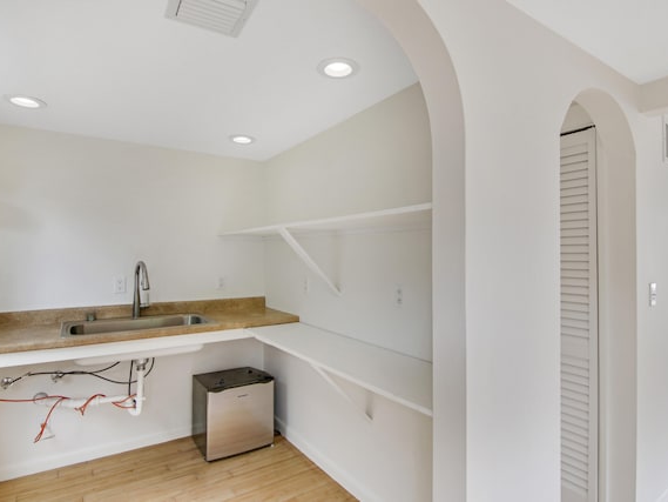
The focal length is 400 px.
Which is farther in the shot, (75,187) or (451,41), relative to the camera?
(75,187)

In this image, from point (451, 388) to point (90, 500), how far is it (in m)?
2.19

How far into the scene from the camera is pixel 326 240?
2508mm

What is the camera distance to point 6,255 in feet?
8.12

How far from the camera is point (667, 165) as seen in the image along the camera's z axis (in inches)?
76.5

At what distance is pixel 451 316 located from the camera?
109 cm

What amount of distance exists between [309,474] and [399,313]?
1234 mm

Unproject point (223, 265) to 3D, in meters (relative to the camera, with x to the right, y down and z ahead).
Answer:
(-0.85, 0.11, 3.16)

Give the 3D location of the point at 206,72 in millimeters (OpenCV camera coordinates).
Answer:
(-551, -771, 1762)

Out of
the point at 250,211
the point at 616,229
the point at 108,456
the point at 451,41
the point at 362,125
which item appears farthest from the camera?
the point at 250,211

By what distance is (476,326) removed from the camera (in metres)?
1.07

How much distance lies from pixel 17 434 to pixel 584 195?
11.1 feet

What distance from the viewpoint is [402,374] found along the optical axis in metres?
1.59

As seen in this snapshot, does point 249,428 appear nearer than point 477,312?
No

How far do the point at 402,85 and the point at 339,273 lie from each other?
107 cm

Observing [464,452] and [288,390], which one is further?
[288,390]

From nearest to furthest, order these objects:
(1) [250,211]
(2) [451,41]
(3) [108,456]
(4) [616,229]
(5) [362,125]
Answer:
1. (2) [451,41]
2. (4) [616,229]
3. (5) [362,125]
4. (3) [108,456]
5. (1) [250,211]

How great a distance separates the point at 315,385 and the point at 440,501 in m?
1.51

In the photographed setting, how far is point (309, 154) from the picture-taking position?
2.67m

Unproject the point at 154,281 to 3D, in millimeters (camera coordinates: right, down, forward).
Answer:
(-1268, 216, 2897)

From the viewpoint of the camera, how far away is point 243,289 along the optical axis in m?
3.24

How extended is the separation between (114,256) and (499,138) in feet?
8.44

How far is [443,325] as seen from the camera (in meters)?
1.11
